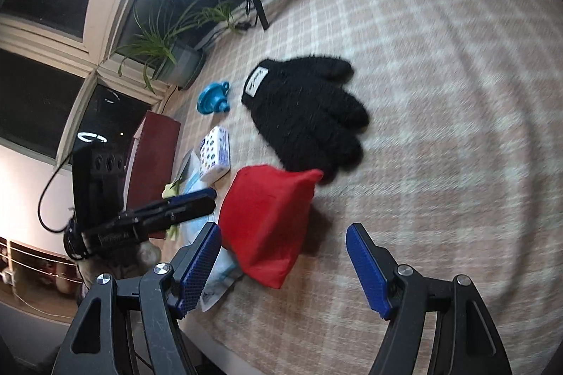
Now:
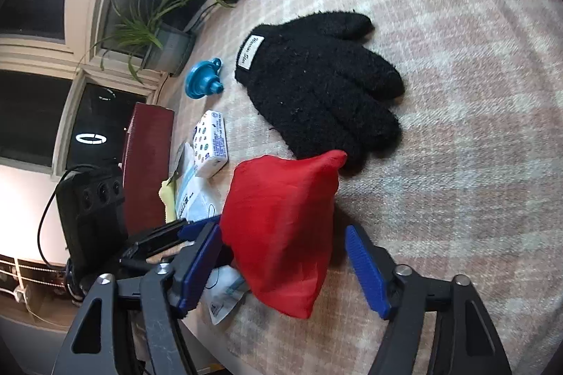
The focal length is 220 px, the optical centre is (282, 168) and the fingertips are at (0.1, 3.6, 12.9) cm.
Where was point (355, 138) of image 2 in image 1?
[328, 156]
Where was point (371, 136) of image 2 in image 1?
[340, 155]
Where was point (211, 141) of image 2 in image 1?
[217, 152]
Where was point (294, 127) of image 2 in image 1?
[285, 146]
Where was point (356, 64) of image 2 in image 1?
[334, 101]
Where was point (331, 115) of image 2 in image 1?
[312, 138]
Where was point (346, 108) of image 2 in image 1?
[324, 134]
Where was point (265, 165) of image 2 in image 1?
[262, 171]
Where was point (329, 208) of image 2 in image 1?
[306, 208]
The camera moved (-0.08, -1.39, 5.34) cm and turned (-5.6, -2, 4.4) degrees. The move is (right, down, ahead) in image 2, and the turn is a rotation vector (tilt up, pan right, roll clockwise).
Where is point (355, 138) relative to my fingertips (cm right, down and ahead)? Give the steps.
Match in image 1: (328, 156)
Lens distortion: too large to triangulate
Depth ≈ 13.6 cm
Right of the camera ≈ 4.7 cm
Down from the camera ≈ -2.0 cm
From the fingertips = (right, down, depth) - fingertips = (4.7, -2.0, 13.6) - (0.1, 3.6, 12.9) = (4.6, -5.6, 0.7) cm
Between the fingers? no
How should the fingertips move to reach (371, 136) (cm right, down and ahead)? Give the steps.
Match in image 1: (340, 155)
Lens distortion: too large to triangulate
Depth ≈ 12.7 cm
Right of the camera ≈ 5.5 cm
Down from the camera ≈ -2.0 cm
From the fingertips = (right, down, depth) - fingertips = (5.5, -2.0, 12.7) - (0.1, 3.6, 12.9) = (5.4, -5.6, -0.2) cm
Between the fingers? no
